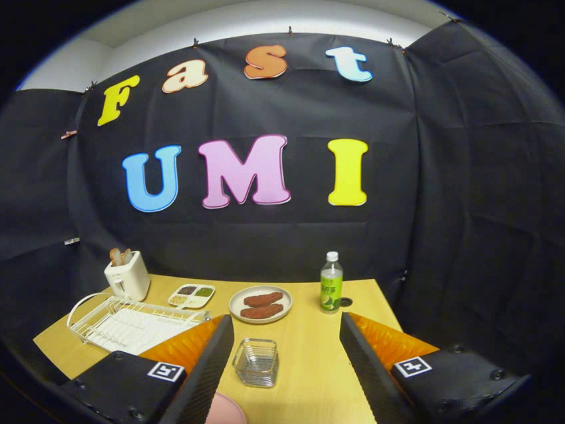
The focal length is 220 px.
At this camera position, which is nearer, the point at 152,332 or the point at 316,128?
the point at 152,332

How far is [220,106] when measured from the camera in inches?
29.06

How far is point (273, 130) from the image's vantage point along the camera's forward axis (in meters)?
0.757

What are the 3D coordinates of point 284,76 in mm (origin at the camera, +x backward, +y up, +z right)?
(-718, 636, 4)

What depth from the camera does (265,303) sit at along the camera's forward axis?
605 mm

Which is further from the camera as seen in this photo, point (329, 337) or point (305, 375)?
point (329, 337)

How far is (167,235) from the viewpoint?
0.825 metres

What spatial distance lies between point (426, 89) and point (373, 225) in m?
0.766

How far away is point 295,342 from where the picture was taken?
445 mm

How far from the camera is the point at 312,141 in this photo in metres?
0.766

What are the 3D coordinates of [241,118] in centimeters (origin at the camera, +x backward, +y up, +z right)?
(-74.7, 41.1, -15.7)

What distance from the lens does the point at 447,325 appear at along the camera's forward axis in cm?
59.6

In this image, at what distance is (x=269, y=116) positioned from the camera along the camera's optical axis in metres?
0.748

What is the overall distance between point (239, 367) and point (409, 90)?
4.129 ft

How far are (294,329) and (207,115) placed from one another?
0.894m

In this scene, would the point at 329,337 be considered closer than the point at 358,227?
Yes

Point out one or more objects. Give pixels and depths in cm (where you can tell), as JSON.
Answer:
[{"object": "toaster", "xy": [127, 277], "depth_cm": 57.0}, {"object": "wire basket", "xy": [256, 362]}, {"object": "tabletop", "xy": [315, 387], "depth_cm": 29.1}, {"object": "white dish rack", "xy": [122, 322], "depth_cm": 46.3}, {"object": "green-labelled bottle", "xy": [331, 283], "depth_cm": 52.6}]

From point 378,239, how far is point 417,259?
0.240 meters
